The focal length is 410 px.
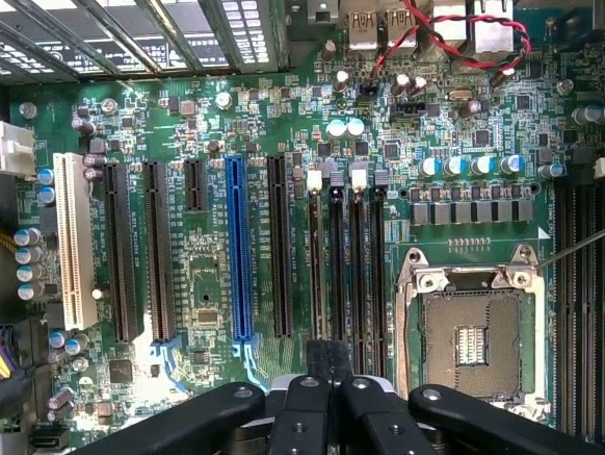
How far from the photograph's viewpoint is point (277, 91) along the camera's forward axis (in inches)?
8.18

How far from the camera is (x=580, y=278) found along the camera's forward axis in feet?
0.69

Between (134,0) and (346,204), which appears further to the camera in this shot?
(346,204)

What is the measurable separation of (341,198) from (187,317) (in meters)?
0.10

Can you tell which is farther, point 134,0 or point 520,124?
point 520,124

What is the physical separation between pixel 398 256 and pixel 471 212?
4.2cm

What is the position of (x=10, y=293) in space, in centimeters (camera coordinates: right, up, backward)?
(-15.1, -3.4, -20.5)

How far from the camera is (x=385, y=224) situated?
209 millimetres

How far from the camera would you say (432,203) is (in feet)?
0.68

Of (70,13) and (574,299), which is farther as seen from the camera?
(574,299)

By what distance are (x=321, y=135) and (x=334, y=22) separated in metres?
0.05

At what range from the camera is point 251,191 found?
0.21m

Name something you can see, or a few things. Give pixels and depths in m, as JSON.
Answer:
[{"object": "empty processor socket", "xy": [470, 338], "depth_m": 0.210}]

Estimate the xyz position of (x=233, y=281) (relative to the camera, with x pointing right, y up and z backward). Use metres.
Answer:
(-0.035, -0.027, -0.203)

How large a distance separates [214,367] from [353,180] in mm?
120

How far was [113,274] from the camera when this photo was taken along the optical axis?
201 millimetres

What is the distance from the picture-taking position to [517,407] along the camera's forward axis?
0.21 metres

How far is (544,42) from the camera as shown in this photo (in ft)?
0.68
